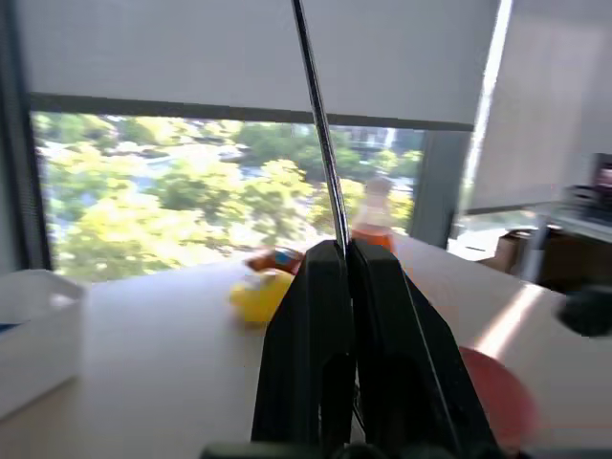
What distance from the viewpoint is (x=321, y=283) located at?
73mm

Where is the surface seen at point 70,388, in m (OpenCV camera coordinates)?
(-0.243, 0.159, 0.358)

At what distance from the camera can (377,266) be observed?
0.076 metres

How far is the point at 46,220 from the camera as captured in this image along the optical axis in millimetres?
622

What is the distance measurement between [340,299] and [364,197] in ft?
1.758

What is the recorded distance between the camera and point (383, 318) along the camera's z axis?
6.6cm

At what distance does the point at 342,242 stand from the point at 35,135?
725 mm

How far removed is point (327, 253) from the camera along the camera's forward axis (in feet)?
0.285

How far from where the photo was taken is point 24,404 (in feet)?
1.081

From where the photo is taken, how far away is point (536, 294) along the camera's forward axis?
63.4 centimetres

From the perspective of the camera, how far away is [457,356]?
0.063 metres

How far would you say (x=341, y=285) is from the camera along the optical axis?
7.3cm

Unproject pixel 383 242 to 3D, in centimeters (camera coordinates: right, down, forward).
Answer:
(11.8, 2.0, 60.2)

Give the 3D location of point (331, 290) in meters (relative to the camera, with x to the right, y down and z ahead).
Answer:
(0.004, 0.012, 0.071)
